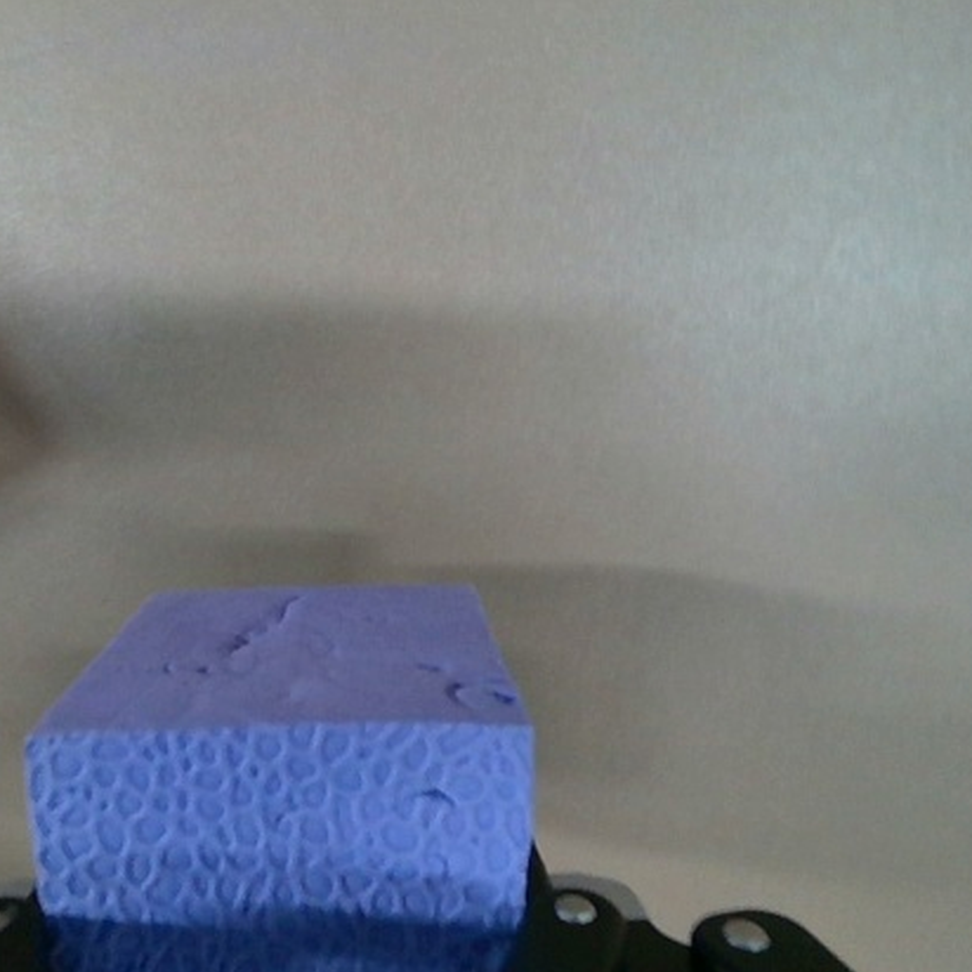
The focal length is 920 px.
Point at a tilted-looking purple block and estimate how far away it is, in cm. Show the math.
Position in the image: (274, 751)
Edge pixels: (27, 757), (532, 757)
Size in the image = 532 - 27 = 505 px
Real size ≈ 5.9 cm
Depth = focal length * real size / size in the image = 920 * 5.9 / 505 = 10.7 cm
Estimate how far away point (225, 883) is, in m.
0.109
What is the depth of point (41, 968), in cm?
10.1
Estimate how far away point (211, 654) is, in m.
0.134
